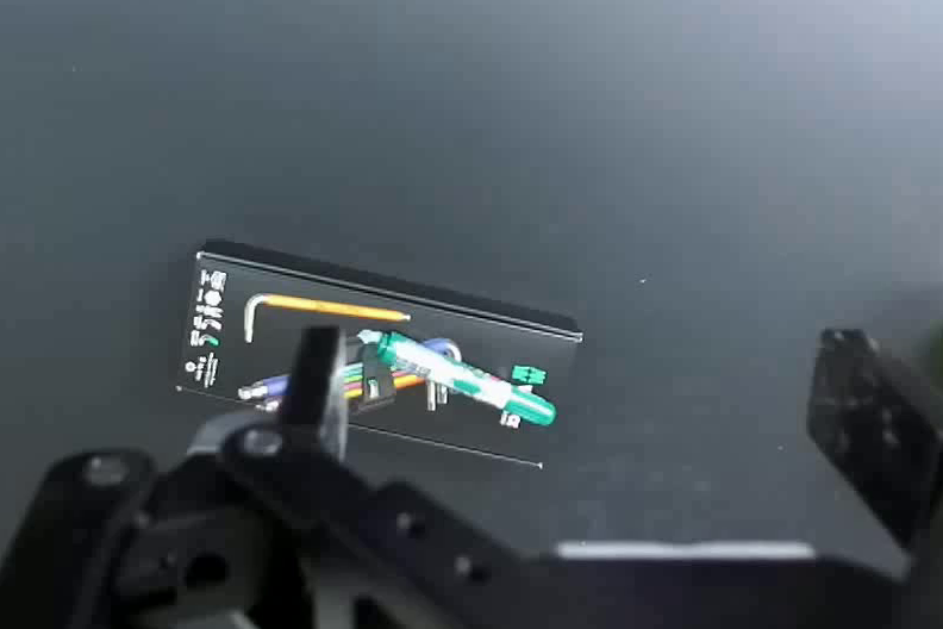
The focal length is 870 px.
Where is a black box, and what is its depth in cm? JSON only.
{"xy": [264, 292], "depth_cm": 53.7}
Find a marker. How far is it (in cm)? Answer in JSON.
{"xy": [407, 355], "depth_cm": 53.2}
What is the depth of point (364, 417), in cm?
56.1
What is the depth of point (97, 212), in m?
0.558
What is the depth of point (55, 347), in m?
0.586
